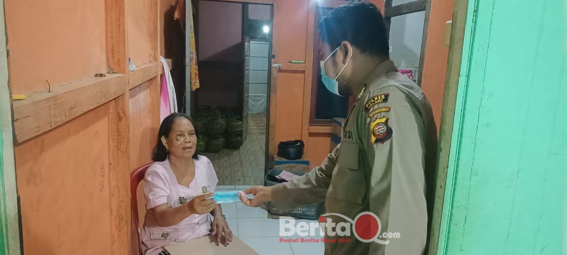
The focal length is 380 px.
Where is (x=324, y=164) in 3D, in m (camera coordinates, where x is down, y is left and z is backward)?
(0.16, -0.17, -1.63)

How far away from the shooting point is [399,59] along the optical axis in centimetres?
331

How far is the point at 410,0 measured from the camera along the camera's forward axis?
305cm

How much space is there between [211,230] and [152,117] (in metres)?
0.86

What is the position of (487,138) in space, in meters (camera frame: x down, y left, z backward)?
(0.03, -0.47, -0.89)

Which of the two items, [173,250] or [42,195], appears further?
[173,250]

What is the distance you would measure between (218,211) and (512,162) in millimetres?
1457

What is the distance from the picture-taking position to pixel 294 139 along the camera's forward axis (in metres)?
4.46

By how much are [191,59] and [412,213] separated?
9.37 ft

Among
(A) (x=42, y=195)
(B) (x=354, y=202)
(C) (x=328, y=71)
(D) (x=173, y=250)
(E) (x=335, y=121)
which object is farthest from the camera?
(E) (x=335, y=121)

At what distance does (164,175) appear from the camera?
175 cm

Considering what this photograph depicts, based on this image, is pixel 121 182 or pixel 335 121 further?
pixel 335 121

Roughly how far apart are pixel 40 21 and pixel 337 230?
100 centimetres

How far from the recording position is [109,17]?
1.25 m

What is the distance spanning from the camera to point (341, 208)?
1.22 m

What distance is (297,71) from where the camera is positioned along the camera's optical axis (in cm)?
431

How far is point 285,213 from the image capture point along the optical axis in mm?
3617

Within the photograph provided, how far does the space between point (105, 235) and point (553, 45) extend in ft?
4.47

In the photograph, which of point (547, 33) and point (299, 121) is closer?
point (547, 33)

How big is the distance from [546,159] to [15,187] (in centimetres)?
108

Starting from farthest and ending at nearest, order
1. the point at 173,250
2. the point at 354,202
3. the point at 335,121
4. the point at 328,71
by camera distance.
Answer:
the point at 335,121, the point at 173,250, the point at 328,71, the point at 354,202

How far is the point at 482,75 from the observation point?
86 centimetres

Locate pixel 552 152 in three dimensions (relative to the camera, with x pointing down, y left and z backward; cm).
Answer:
(6, -64, -91)
